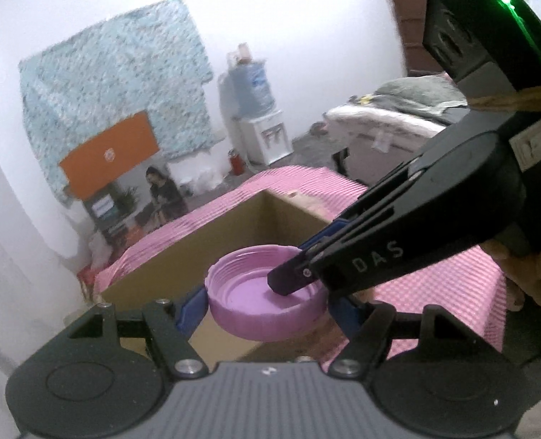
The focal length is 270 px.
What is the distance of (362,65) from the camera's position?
7.098 ft

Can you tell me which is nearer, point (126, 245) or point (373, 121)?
point (373, 121)

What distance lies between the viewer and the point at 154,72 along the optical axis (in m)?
1.440

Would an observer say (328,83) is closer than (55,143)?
No

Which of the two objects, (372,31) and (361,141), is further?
(372,31)

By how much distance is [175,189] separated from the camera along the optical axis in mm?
1193

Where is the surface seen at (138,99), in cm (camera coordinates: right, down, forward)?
(-84.9, -78.3, 146.1)

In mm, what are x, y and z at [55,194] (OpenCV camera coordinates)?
(-1447, -185, 1376)

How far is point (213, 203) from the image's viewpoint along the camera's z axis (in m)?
0.609

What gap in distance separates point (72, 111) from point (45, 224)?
0.724 metres

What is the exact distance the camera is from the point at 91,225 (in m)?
1.570

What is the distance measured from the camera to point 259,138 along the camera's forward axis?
174.7cm

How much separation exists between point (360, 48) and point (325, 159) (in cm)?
136.7

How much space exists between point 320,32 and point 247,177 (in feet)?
4.661

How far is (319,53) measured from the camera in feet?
6.279

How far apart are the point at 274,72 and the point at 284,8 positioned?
1.884 feet

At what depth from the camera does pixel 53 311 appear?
107.9 cm

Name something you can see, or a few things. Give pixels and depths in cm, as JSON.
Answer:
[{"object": "purple lid", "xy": [266, 297], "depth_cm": 13.8}]
